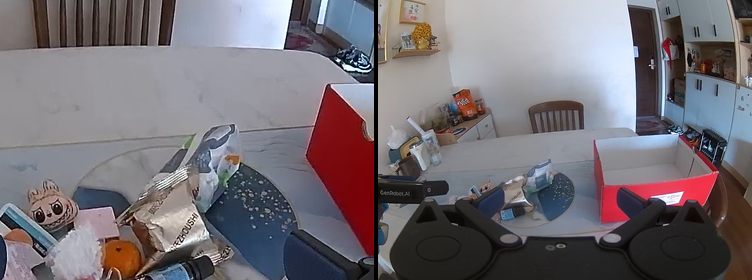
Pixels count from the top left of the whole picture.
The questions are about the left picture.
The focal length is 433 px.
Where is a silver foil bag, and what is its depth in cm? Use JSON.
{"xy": [173, 218], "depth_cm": 37.9}
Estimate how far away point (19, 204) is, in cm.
44.8
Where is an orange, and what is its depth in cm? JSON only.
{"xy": [122, 257], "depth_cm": 36.6}
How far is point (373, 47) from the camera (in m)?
2.65
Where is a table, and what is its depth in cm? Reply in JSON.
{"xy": [34, 106], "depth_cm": 62.0}
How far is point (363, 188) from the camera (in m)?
0.42
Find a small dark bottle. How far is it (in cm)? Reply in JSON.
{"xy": [176, 275], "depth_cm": 35.3}
